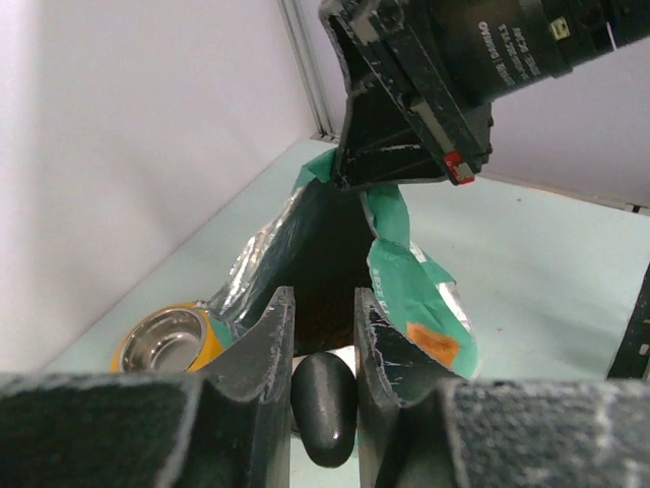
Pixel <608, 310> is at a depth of 533 mm.
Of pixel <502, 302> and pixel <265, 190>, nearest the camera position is pixel <502, 302>.
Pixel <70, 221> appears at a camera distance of 681 mm.
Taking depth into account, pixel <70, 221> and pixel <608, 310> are 772 mm apart.
